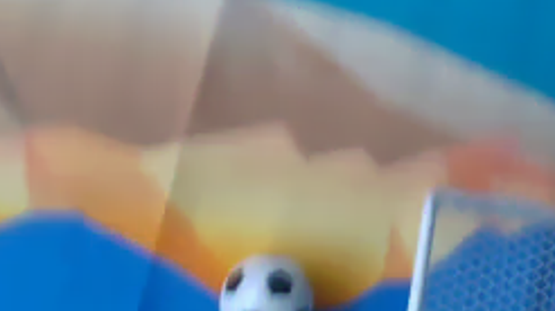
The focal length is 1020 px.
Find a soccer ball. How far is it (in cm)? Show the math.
Pixel: (265, 303)
Endpoints: (219, 301), (312, 301)
Size in the image = 312 − 219 = 93 px
Real size ≈ 3.3 cm
Depth = focal length × real size ÷ size in the image = 1020 × 3.3 ÷ 93 = 36.2 cm
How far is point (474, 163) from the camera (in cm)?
39.8
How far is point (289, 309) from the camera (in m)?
0.36
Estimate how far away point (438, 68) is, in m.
0.40
